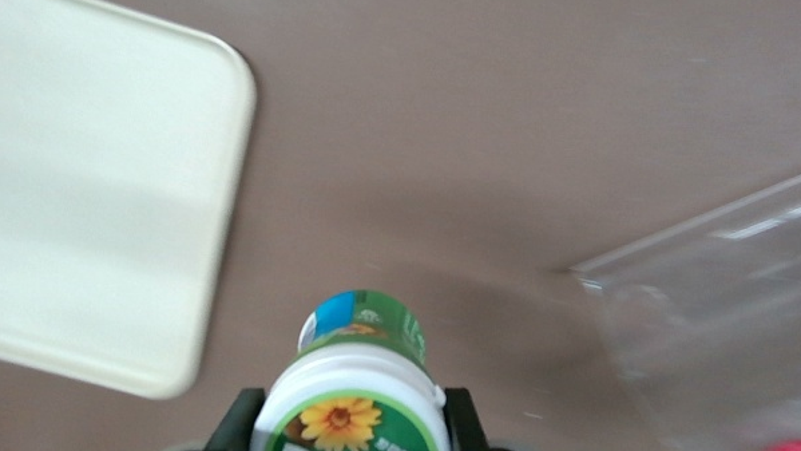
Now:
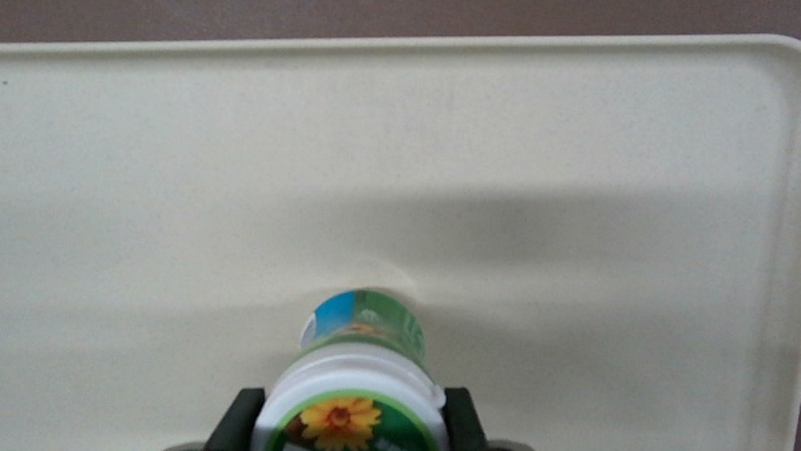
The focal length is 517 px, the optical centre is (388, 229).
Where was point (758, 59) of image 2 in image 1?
[221, 49]
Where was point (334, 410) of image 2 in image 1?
moved
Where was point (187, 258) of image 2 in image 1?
out of view
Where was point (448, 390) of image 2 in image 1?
on the gripper
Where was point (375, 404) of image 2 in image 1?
moved
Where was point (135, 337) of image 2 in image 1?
out of view
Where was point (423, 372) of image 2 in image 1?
moved
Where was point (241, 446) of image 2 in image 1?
on the gripper
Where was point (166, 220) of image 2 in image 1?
out of view
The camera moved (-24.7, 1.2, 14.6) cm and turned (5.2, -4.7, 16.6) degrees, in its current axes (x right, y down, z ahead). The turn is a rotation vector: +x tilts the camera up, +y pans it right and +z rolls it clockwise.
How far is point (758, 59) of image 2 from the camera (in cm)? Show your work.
In image 1: (221, 49)
Lens distortion: small
With the camera's turn undone = (221, 49) rotated by (-5.2, 4.7, -16.6) degrees = (234, 149)
Shift in x = 234 - 758 = -524 px
Pixels from centre = 234 - 388 = -154 px
Depth = (focal length · move right - pixels from centre · move ahead) / shift = (517 · (-24.7) - (-154) · 14.6) / (-524) = (-12769.9 - (-2248.4)) / (-524) = -10521.5 / (-524) = 20.1 cm
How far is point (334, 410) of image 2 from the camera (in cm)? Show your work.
In image 1: it moved, so can't triangulate
Depth ≈ 13.0 cm
